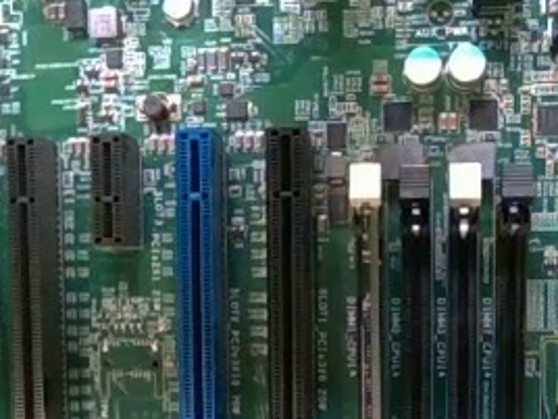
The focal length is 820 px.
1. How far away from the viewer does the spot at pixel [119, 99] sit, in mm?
Approx. 201 mm.
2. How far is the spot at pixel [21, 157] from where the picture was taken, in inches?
Approx. 7.7 in.
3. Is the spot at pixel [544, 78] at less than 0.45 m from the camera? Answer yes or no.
Yes.
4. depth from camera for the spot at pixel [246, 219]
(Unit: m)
Approx. 0.193 m.
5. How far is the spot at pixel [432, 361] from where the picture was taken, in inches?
Approx. 7.1 in.
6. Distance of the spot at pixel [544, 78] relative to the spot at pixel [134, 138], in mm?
Approx. 94 mm.
